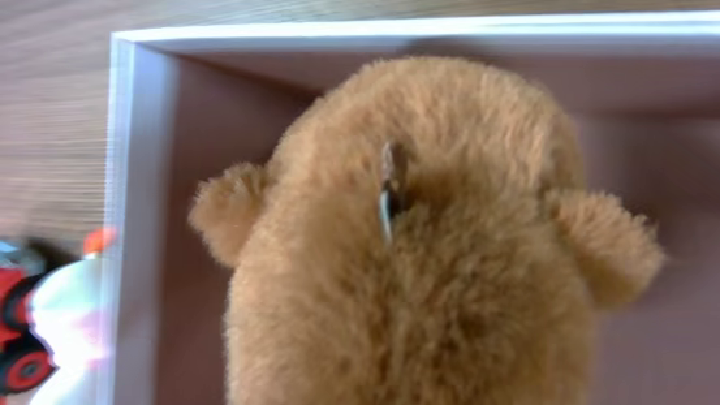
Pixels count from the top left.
- Is the right half of the image free of the red car?
= yes
- Dragging the mouse pointer from the red car to the brown plush in this image, which way would it move, right or left?
= right
- Would the red car need a longer hook than the brown plush to pull it in to the camera?
= yes
- Under the convention that brightness falls off with distance from the lens in a depth image, which object shows up more dimly, the brown plush or the red car?
= the red car
